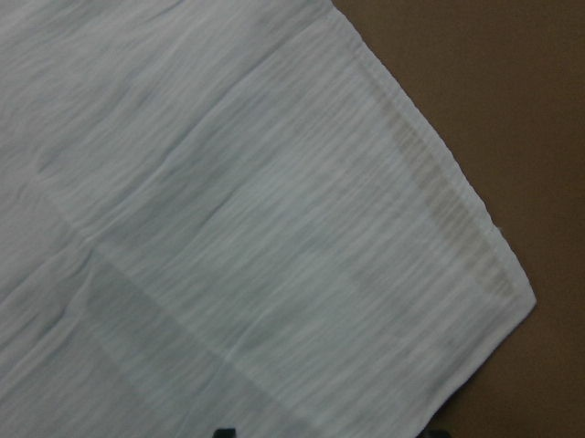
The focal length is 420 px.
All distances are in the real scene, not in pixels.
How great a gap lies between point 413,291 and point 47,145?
0.178 meters

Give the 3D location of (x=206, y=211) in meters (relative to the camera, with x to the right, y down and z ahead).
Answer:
(-0.038, -0.003, 0.185)

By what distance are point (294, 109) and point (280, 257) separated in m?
0.068

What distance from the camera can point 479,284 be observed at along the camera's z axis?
167mm

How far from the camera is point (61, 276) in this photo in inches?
7.24

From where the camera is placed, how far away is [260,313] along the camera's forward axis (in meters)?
0.173

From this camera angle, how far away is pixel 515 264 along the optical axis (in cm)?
16.7

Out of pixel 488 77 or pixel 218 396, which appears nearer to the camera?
pixel 218 396

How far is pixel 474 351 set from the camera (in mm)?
161

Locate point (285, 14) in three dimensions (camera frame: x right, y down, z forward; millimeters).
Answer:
(-4, -97, 202)

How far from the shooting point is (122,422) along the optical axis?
16.7cm

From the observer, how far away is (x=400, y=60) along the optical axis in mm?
194

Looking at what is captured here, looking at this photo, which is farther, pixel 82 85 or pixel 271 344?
pixel 82 85

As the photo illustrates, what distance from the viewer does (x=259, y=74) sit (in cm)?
19.7

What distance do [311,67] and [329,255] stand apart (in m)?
0.088

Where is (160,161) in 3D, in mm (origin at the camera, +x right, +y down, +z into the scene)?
(-60, -25, 192)

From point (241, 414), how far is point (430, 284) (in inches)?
3.56

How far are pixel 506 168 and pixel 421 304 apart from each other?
6.8cm

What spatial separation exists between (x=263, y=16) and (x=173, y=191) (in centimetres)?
9.4

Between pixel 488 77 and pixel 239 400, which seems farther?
pixel 488 77

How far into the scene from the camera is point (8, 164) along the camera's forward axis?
19.8cm
